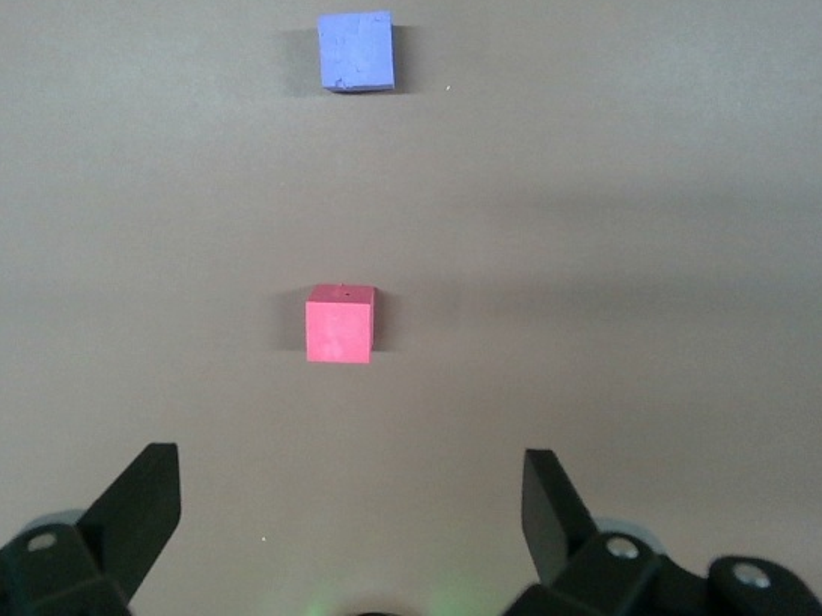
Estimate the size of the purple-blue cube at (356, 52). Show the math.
Actual size: about 6.3 cm
Opposite edges: (354, 12), (358, 90)
Apparent size = sqrt((358 - 354)^2 + (90 - 12)^2) = 78 px
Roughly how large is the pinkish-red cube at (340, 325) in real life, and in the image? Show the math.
Actual size: about 7.5 cm
Opposite edges: (340, 285), (340, 362)
Apparent size = 362 - 285 = 77 px
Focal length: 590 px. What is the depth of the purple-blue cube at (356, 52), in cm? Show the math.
Distance = focal length * actual size / apparent size = 590 * 6.3 / 78 = 47.7 cm
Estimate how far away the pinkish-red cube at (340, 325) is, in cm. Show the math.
Distance = focal length * actual size / apparent size = 590 * 7.5 / 77 = 57.5 cm
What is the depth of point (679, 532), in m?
0.65
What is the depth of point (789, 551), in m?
0.65
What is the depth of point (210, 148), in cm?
56.9
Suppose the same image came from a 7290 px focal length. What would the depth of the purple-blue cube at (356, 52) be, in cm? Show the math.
Distance = focal length * actual size / apparent size = 7290 * 6.3 / 78 = 588.8 cm
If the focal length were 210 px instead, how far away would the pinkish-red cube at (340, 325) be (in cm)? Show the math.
Distance = focal length * actual size / apparent size = 210 * 7.5 / 77 = 20.5 cm
